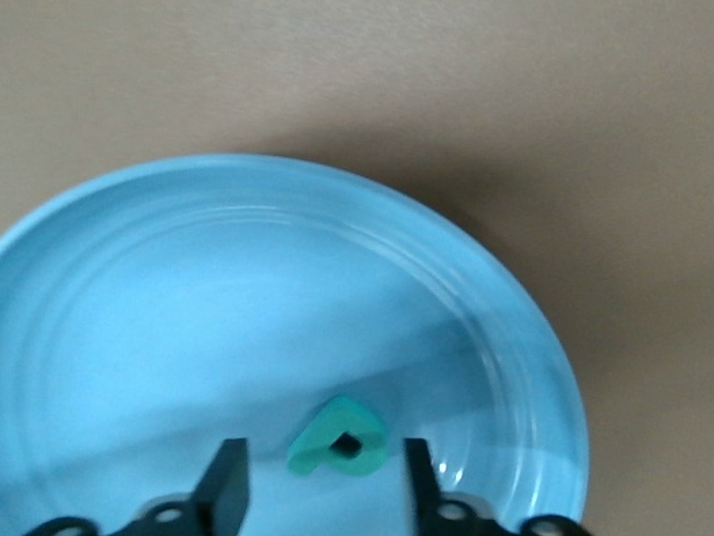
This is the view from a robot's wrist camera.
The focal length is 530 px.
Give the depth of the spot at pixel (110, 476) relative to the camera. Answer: 18 centimeters
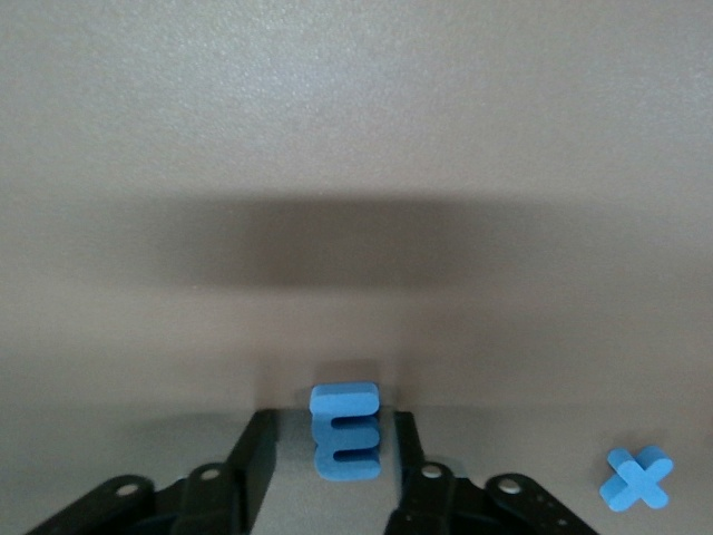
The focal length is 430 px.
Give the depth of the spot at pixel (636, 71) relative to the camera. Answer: 13 centimeters
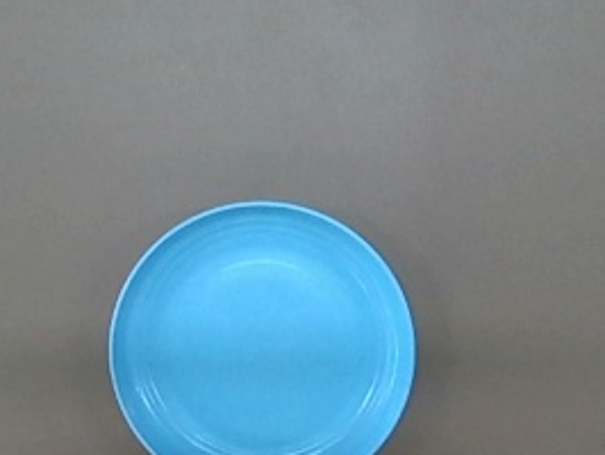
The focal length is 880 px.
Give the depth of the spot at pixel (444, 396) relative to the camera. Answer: 59 centimeters
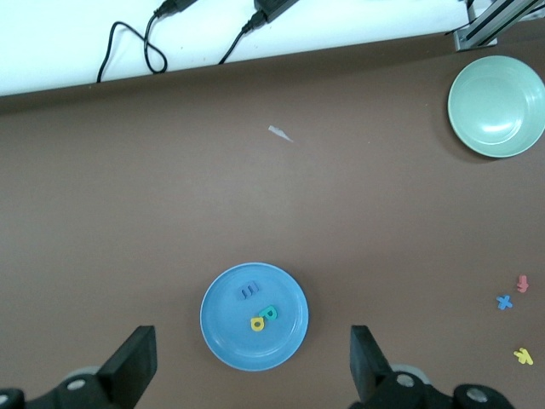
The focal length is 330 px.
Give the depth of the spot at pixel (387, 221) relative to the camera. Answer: 64 centimeters
